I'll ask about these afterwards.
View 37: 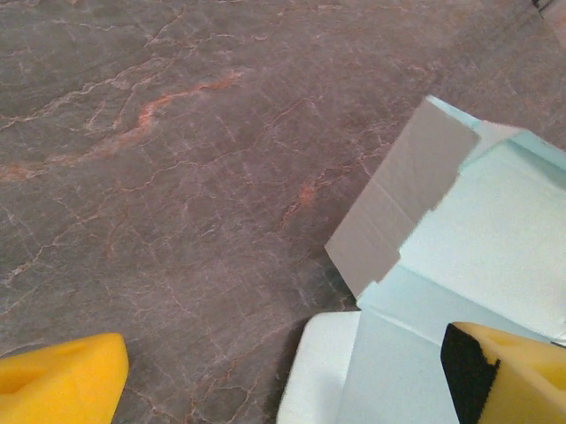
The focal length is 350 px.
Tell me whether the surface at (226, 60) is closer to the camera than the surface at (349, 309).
nope

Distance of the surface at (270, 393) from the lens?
approx. 178 mm

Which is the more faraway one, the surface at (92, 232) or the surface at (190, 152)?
the surface at (190, 152)

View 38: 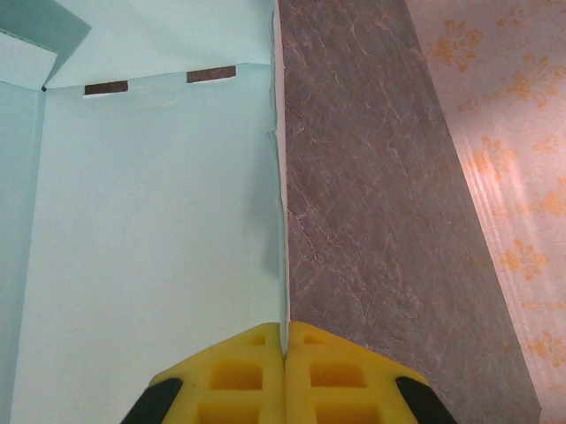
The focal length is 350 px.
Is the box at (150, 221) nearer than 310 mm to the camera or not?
yep

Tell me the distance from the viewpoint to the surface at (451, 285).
approx. 375 mm

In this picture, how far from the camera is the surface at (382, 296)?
approx. 285 mm

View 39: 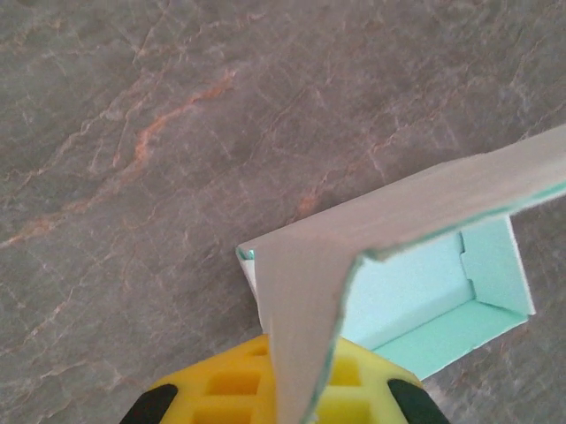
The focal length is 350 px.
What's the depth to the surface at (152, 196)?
approx. 219 mm

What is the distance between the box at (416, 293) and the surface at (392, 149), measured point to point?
approx. 104 mm

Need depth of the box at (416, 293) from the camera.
approx. 237 mm

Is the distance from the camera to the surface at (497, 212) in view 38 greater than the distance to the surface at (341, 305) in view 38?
yep

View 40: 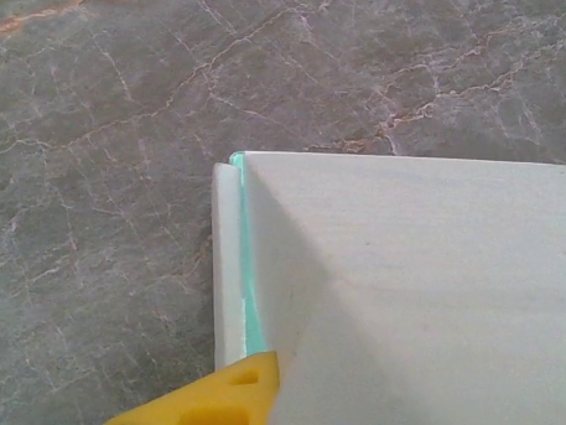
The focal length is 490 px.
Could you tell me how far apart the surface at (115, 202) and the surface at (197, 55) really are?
approx. 66 mm

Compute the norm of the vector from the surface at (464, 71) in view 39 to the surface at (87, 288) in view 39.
approx. 317 mm

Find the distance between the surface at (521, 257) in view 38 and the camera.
approx. 451 mm

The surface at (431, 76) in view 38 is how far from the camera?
approx. 427 mm

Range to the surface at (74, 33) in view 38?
approx. 149 mm

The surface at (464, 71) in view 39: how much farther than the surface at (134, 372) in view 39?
approx. 74 mm

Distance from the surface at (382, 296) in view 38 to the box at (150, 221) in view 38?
approx. 204 mm

